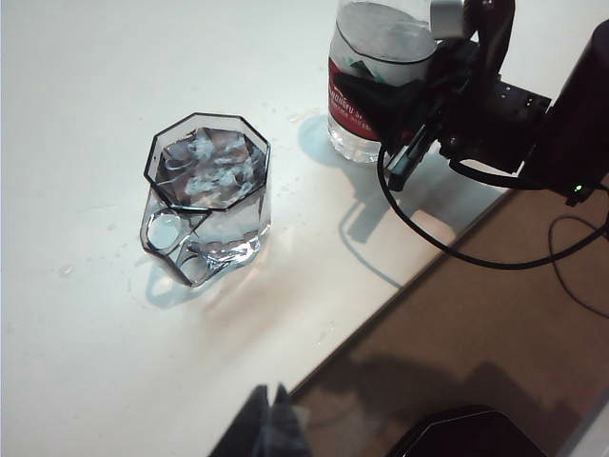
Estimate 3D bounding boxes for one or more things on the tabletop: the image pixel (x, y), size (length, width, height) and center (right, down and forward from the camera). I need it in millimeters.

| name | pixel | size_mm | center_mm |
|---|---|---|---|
| clear glass mug | [206, 215] | [100, 78, 100] | [-64, -10, 324] |

